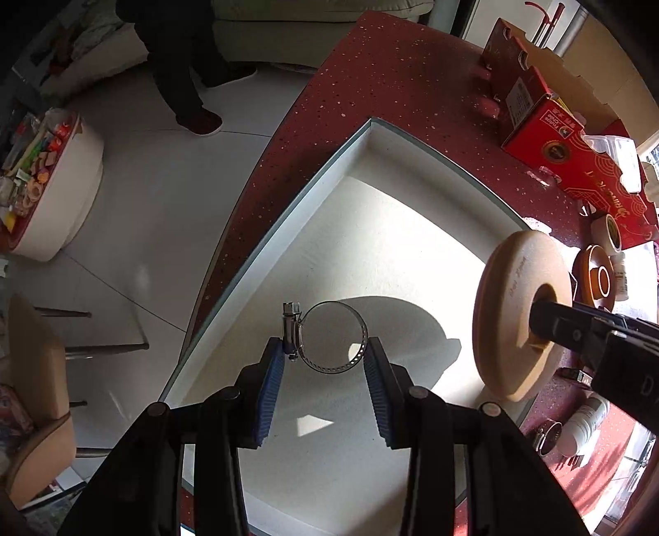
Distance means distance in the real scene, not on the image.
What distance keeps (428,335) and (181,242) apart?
836mm

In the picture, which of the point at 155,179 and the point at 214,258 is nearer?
the point at 214,258

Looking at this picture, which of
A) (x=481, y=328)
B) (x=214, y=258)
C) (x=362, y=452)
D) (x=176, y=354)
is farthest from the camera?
(x=176, y=354)

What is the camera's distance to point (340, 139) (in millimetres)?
188

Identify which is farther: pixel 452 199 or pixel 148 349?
pixel 148 349

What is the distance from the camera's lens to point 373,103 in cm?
19.4

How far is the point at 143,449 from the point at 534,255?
0.15 m

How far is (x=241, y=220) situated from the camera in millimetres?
178

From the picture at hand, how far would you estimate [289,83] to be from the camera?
85.9cm

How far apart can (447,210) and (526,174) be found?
0.428 feet

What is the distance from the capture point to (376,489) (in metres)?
0.14

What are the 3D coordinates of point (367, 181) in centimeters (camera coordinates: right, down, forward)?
(3.2, -7.4, 17.6)

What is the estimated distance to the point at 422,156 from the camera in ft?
0.50

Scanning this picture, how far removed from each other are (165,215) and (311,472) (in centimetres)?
93.5

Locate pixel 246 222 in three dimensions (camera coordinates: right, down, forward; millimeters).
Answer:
(-57, -44, 177)

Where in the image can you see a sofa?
(321,29)

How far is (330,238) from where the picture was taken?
0.557 ft

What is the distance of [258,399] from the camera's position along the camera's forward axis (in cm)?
7.5
